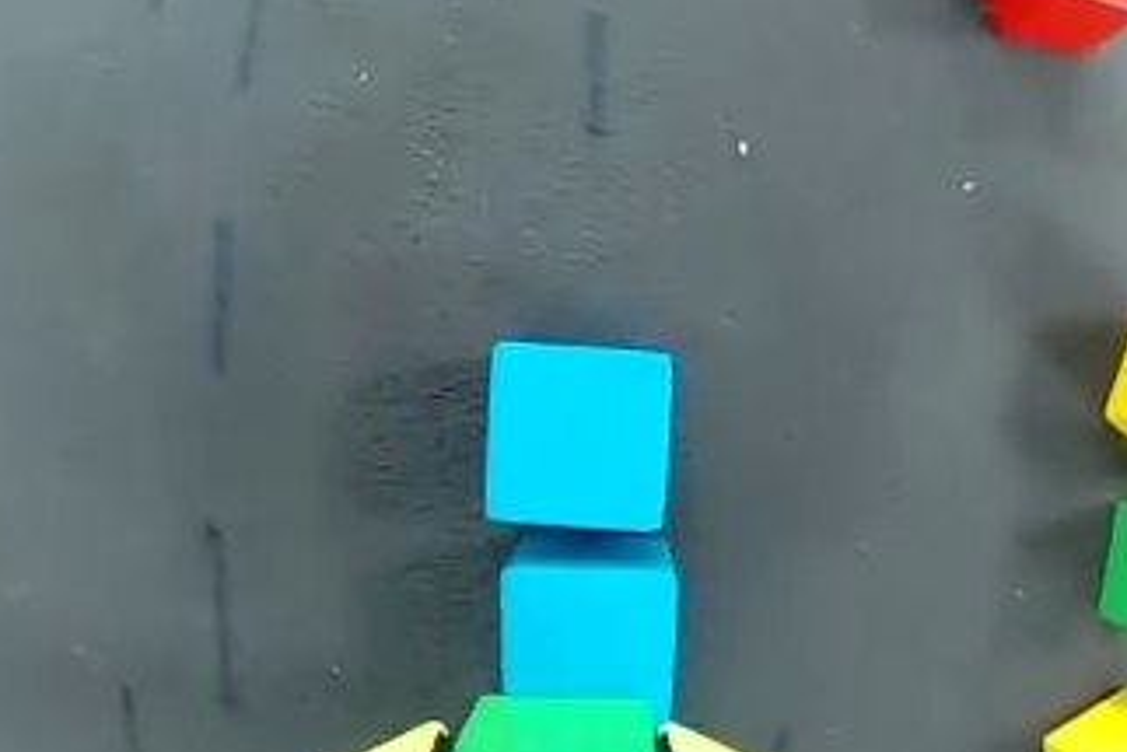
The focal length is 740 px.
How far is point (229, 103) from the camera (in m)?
0.150
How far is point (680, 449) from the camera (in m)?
0.149
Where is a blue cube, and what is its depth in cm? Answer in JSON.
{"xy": [575, 414], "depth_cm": 12.0}
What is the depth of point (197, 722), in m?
0.161
